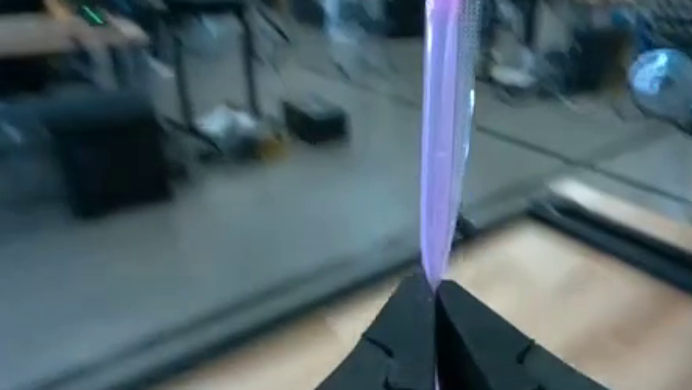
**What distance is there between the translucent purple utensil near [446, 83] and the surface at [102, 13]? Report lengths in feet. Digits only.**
10.1

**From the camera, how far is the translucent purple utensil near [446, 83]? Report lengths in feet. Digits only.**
0.3

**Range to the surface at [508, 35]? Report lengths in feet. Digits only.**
15.5

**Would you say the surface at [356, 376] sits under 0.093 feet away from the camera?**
no

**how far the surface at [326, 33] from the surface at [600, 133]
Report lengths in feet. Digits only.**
9.4

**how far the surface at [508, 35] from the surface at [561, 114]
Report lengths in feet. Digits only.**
3.5

